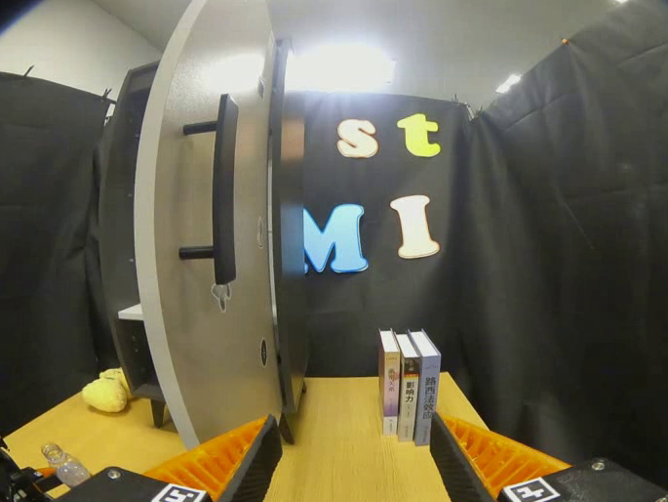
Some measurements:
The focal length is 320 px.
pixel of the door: [184, 243]
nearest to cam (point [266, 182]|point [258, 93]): point [258, 93]
